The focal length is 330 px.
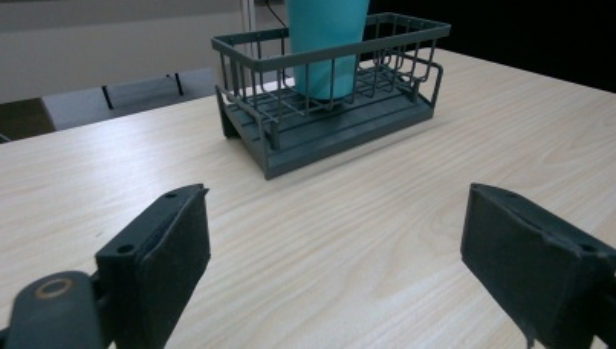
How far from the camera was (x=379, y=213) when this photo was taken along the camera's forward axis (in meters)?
0.251

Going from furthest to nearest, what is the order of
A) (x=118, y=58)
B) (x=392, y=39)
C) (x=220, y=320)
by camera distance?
(x=118, y=58), (x=392, y=39), (x=220, y=320)

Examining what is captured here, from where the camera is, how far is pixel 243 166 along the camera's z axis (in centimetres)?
30.6

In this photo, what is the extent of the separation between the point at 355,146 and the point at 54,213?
0.856 ft

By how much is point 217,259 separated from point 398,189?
0.507 feet

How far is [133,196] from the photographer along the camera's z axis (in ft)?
0.867

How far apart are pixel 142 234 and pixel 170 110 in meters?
0.375

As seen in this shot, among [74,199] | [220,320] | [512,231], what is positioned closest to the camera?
[512,231]

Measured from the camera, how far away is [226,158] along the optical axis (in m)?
0.316

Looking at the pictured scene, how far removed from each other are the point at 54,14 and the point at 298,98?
1.396 metres

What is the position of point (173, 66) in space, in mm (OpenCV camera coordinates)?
(-633, -507, 1553)

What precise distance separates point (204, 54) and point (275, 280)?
1610 mm

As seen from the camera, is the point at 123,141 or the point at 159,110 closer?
the point at 123,141

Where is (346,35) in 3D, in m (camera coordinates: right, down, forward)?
(0.033, -0.120, 0.288)

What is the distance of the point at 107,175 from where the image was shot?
28.8 cm

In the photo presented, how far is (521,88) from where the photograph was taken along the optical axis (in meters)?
0.495

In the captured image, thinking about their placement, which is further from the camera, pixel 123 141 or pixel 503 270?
pixel 123 141

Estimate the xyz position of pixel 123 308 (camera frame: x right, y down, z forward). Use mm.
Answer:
(-37, 27, 65)

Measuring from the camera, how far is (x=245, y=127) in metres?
0.306

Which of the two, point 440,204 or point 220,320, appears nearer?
point 220,320

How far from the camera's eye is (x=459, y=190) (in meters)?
0.277

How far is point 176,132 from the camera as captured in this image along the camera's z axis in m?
0.361

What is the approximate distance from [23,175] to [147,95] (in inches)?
84.40
